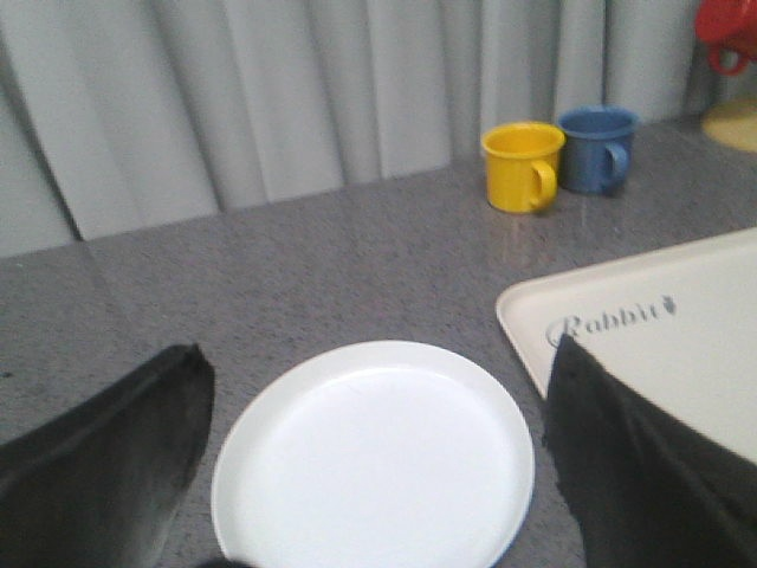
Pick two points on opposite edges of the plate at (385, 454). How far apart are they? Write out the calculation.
True size: about 19.0 cm
Opposite edges: (220, 454), (532, 454)
Size in the image = 532 - 220 = 312 px
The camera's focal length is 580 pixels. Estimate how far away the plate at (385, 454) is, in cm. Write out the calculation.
Distance from the camera = focal length * true size / size in the image = 580 * 19.0 / 312 = 35.3 cm
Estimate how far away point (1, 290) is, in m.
0.595
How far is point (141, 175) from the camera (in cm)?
62.9
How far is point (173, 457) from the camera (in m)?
0.096
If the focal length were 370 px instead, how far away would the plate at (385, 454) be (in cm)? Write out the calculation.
Distance from the camera = focal length * true size / size in the image = 370 * 19.0 / 312 = 22.5 cm
